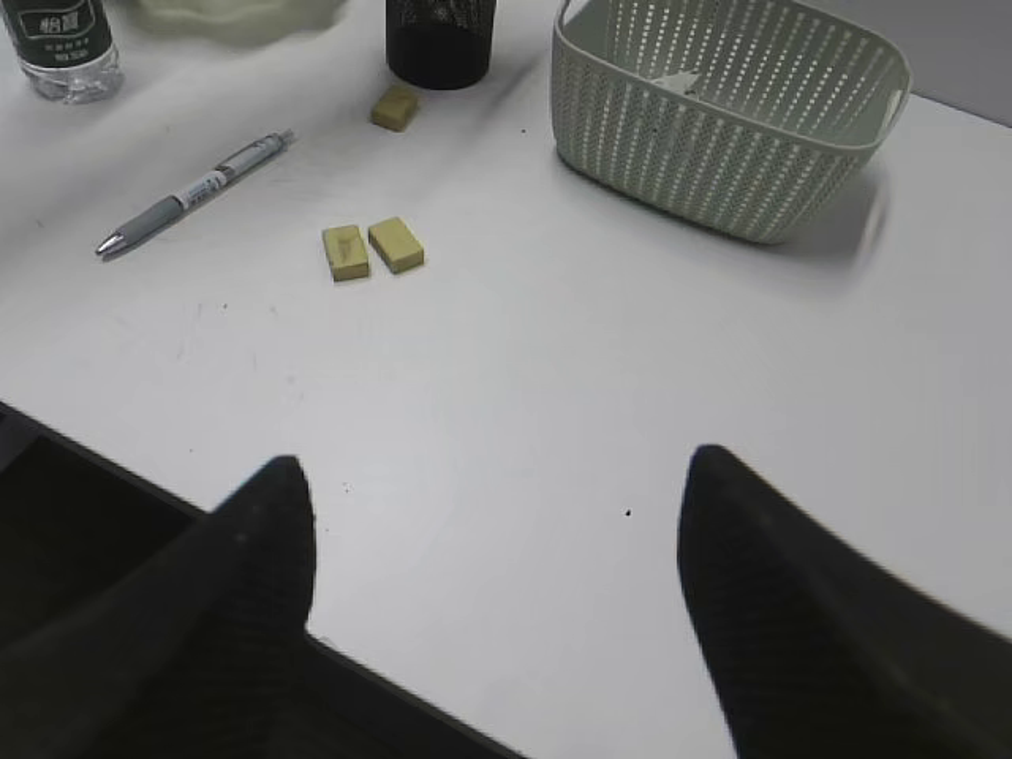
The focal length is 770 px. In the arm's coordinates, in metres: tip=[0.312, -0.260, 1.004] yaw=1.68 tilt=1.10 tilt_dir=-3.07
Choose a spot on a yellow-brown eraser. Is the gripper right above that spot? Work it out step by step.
Yellow-brown eraser: at (391, 237)
Where the gripper would land: below the image
Gap right in the image ≈ -0.043 m
Gap up in the image ≈ 0.282 m
Image right, in the arm's axes = (cos(yaw), sin(yaw)) = (cos(1.68), sin(1.68)) = (-0.109, 0.994)
Image up, in the arm's axes = (-sin(yaw), cos(yaw)) = (-0.994, -0.109)
Move = gap right × image right + gap up × image up = -0.043 × (-0.109, 0.994) + 0.282 × (-0.994, -0.109) = (-0.276, -0.073) m
New position = tip + move = (0.312, -0.260) + (-0.276, -0.073) = (0.036, -0.333) m
Distance to move = √((-0.276)² + (-0.073)²) = 0.285 m
Lined up (within 0.02 m)? 0.285 ≥ 0.02, so no
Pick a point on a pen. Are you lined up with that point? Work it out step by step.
Pen: at (169, 209)
Where the gripper would land: below the image
Gap right in the image ≈ -0.172 m
Gap up in the image ≈ 0.296 m
Image right, in the arm's axes = (cos(yaw), sin(yaw)) = (cos(1.68), sin(1.68)) = (-0.109, 0.994)
Image up, in the arm's axes = (-sin(yaw), cos(yaw)) = (-0.994, -0.109)
Move = gap right × image right + gap up × image up = -0.172 × (-0.109, 0.994) + 0.296 × (-0.994, -0.109) = (-0.275, -0.203) m
New position = tip + move = (0.312, -0.260) + (-0.275, -0.203) = (0.037, -0.463) m
Distance to move = √((-0.275)² + (-0.203)²) = 0.342 m
Lined up (within 0.02 m)? 0.342 ≥ 0.02, so no
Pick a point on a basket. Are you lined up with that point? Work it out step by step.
Basket: at (729, 114)
Where the gripper would land: below the image
Gap right in the image ≈ 0.143 m
Gap up in the image ≈ 0.309 m
Image right, in the arm's axes = (cos(yaw), sin(yaw)) = (cos(1.68), sin(1.68)) = (-0.109, 0.994)
Image up, in the arm's axes = (-sin(yaw), cos(yaw)) = (-0.994, -0.109)
Move = gap right × image right + gap up × image up = 0.143 × (-0.109, 0.994) + 0.309 × (-0.994, -0.109) = (-0.323, 0.108) m
New position = tip + move = (0.312, -0.260) + (-0.323, 0.108) = (-0.011, -0.152) m
Distance to move = √((-0.323)² + 0.108²) = 0.341 m
Lined up (within 0.02 m)? 0.341 ≥ 0.02, so no
